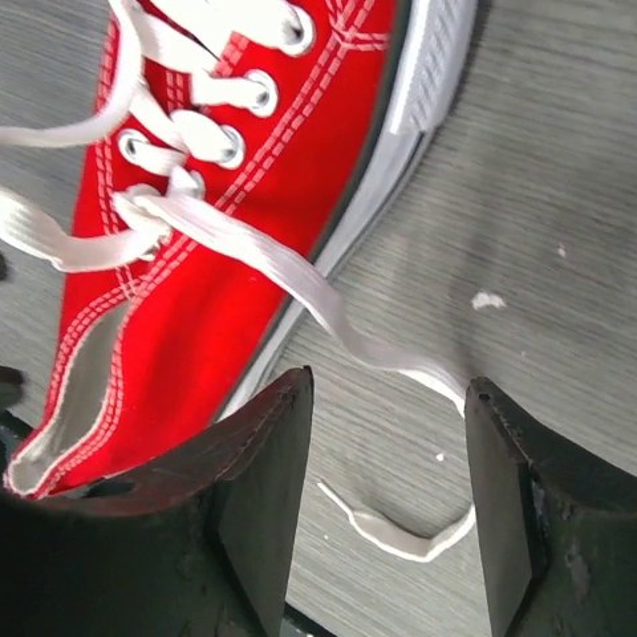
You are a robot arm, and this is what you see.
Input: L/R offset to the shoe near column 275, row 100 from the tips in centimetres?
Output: Roughly 2.5 cm to the left for the shoe near column 275, row 100.
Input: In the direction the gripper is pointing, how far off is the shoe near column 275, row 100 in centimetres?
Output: 4.2 cm or so.
